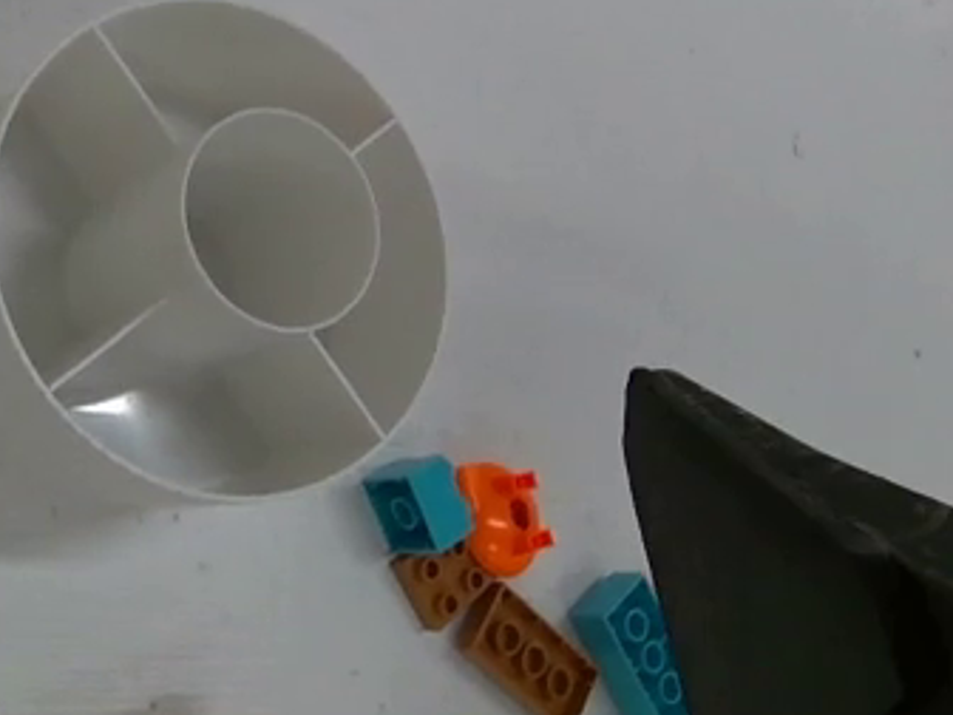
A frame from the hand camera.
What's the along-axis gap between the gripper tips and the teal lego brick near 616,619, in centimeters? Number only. 9.9
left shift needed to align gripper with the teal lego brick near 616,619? no
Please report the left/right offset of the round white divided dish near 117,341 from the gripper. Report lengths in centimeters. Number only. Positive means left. +5.4
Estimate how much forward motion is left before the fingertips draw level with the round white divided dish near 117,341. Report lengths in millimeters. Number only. 100
